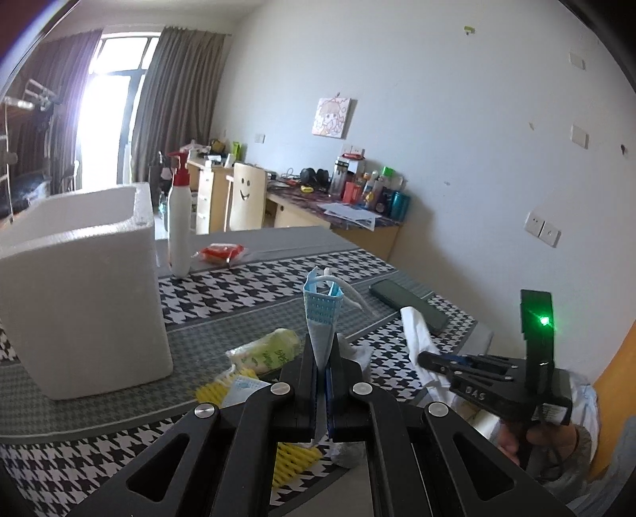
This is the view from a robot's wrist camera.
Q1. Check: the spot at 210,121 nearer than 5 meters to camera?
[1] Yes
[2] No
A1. [1]

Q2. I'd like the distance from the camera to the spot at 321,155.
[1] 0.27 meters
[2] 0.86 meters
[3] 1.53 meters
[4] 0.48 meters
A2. [3]

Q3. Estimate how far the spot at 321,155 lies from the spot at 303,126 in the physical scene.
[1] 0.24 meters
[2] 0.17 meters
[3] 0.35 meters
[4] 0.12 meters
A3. [3]

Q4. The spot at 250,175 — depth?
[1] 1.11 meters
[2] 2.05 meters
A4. [1]

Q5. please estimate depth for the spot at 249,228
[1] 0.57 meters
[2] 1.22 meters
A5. [2]

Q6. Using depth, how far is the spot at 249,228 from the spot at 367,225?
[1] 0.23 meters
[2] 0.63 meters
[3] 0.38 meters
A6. [2]

